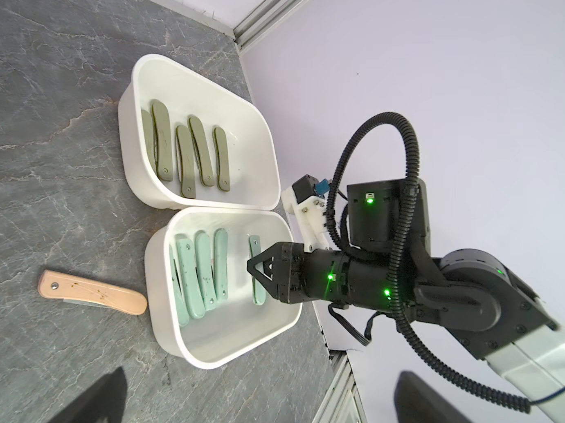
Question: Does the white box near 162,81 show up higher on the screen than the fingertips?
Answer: Yes.

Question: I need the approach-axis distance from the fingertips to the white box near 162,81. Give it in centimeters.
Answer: 32 centimetres.

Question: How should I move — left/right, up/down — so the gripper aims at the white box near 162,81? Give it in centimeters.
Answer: Left: 11 centimetres, up: 9 centimetres.

